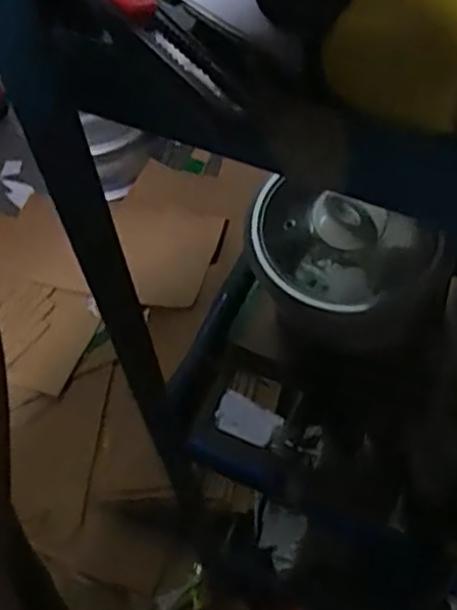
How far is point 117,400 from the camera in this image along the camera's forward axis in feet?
5.183

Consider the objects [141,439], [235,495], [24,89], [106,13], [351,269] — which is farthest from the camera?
[141,439]

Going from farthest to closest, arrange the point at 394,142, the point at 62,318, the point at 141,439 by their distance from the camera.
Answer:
the point at 62,318 → the point at 141,439 → the point at 394,142

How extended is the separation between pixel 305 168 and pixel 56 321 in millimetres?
1502

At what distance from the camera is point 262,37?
1.042 feet

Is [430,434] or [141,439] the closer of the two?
[430,434]

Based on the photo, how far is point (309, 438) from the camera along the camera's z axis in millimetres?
1295

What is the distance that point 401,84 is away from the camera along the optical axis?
28.6cm

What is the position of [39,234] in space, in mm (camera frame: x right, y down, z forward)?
(-536, -202, 2031)

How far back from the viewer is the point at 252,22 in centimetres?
31.8

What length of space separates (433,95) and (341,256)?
519 mm

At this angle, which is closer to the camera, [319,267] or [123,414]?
[319,267]

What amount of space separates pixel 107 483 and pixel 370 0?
4.575ft

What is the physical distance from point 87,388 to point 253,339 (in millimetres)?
830

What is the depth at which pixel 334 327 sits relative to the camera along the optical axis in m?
0.813

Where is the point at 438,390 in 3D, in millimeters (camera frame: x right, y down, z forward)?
(231, 93, 797)

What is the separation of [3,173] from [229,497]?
4.138ft

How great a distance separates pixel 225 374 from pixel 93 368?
784mm

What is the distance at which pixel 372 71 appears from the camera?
0.291 m

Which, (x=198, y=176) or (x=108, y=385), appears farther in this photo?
(x=198, y=176)

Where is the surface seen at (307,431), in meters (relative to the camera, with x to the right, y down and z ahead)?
(0.142, 0.226, 1.307)

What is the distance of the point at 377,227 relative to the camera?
710mm

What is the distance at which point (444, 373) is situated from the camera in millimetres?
796
